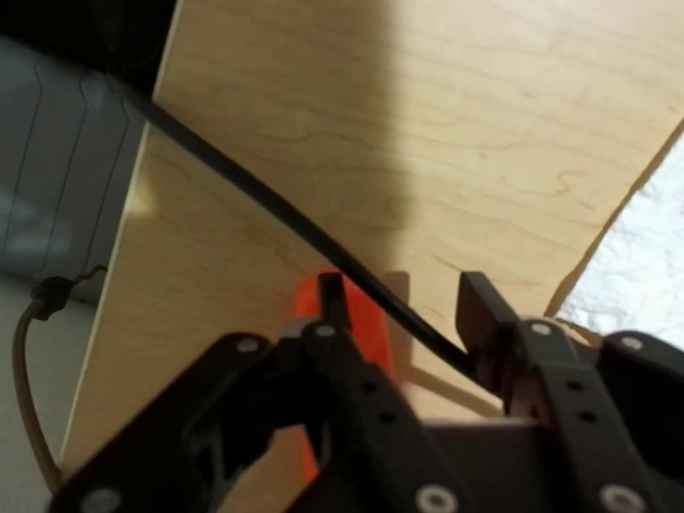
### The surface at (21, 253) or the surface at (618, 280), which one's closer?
surface at (618, 280)

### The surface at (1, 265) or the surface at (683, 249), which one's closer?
surface at (683, 249)

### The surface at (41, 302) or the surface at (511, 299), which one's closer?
surface at (511, 299)

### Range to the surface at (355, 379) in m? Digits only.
0.100

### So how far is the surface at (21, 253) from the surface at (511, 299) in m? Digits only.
0.749

